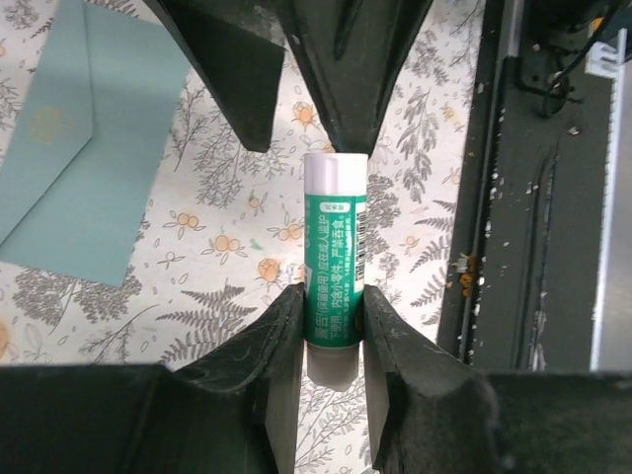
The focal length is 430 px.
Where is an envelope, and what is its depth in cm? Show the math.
Location: (65, 206)
Edges: (17, 123), (156, 169)
Size in the image = sqrt((156 - 17)**2 + (169 - 123)**2) = 146 px
Actual size ~ 11.0 cm
Depth = focal length * actual size / size in the image = 430 * 11.0 / 146 = 32.4 cm
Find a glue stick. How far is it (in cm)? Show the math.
Location: (336, 170)
Edges: (335, 153), (335, 390)
Size in the image = 390 - 153 = 237 px
Actual size ~ 7.4 cm
Depth = focal length * actual size / size in the image = 430 * 7.4 / 237 = 13.4 cm
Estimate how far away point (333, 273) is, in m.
0.128
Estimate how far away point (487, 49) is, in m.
0.415
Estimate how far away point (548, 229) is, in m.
0.400
